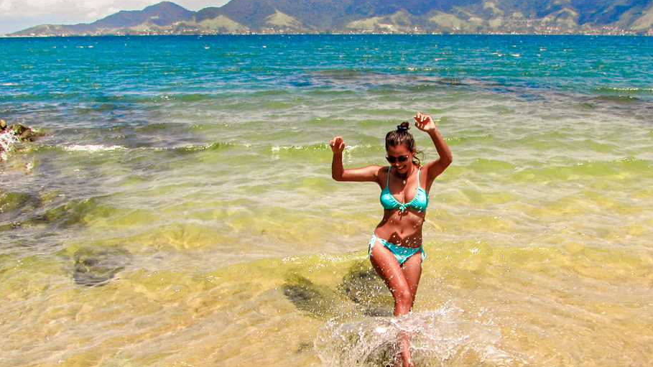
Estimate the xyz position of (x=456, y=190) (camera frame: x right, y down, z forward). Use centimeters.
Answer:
(276, 15, 1044)

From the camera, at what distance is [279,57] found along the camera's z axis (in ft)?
203

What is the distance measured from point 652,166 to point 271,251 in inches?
371

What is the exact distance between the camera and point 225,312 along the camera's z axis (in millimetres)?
6250

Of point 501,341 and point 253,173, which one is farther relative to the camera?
point 253,173

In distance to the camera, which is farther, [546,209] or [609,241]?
[546,209]

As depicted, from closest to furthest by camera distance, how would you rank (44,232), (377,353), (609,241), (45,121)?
(377,353), (609,241), (44,232), (45,121)

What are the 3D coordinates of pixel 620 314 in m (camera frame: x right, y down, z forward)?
(3.38, 1.50, 5.56)

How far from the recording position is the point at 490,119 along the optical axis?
1827cm

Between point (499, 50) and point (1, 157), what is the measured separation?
74607mm

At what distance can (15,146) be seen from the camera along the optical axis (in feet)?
51.2

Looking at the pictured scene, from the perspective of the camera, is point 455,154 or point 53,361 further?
point 455,154

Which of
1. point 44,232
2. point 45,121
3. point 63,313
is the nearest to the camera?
point 63,313

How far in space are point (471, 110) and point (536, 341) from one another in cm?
1652

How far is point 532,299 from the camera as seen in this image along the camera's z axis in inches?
238

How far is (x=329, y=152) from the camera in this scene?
14197mm

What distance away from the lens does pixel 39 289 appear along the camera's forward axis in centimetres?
691

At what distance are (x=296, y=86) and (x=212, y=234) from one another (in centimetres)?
2232

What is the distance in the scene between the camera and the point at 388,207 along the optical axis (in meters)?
4.93

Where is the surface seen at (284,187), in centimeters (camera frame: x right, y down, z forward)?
(-91, 9, 1117)

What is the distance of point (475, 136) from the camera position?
15.3 meters

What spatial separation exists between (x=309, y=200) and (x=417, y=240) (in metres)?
5.45

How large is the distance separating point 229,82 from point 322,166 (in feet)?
71.6
